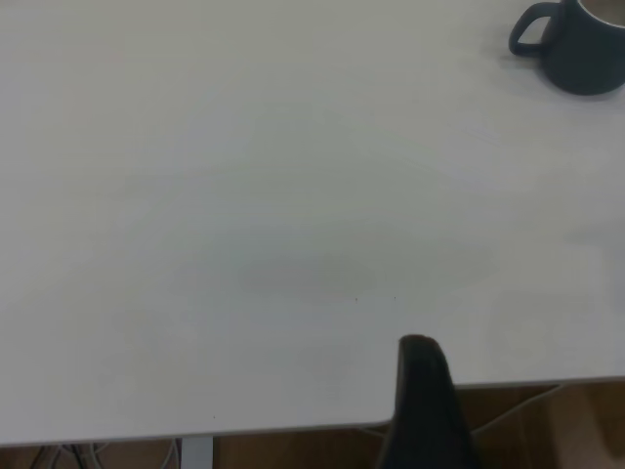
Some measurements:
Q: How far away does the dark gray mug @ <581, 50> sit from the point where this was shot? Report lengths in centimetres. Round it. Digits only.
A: 51
